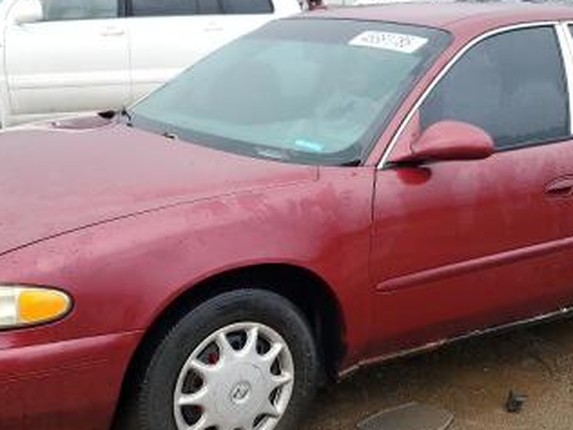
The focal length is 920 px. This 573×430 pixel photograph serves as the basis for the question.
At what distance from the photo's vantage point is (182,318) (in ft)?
9.53

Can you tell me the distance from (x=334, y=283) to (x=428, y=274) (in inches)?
17.5

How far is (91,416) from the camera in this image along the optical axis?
9.22ft

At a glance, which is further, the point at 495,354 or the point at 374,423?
the point at 495,354

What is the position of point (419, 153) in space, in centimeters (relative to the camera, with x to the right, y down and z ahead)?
(47, -22, 329)

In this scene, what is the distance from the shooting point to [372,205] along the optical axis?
3.27 meters

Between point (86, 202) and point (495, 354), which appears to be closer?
point (86, 202)

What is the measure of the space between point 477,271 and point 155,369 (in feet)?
4.64

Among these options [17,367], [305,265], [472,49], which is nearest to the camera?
[17,367]

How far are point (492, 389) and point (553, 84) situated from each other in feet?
4.39

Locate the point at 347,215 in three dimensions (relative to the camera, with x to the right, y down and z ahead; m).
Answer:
(0.21, 0.00, 3.21)

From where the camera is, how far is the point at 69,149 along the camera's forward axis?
354 centimetres

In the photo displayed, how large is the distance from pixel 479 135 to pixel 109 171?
1.32m

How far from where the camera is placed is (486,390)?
3957 mm

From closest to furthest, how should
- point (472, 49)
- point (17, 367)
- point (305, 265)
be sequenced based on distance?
point (17, 367) < point (305, 265) < point (472, 49)

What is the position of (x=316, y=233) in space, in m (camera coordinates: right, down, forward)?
(0.10, 0.06, 3.13)

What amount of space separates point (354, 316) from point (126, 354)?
2.94ft

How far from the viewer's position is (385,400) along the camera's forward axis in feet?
12.6

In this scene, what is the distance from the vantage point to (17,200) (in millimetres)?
2998

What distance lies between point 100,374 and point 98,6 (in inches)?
227

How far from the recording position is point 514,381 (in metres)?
4.06

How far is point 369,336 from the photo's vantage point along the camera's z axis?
3375mm

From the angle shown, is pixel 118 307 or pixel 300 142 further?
pixel 300 142
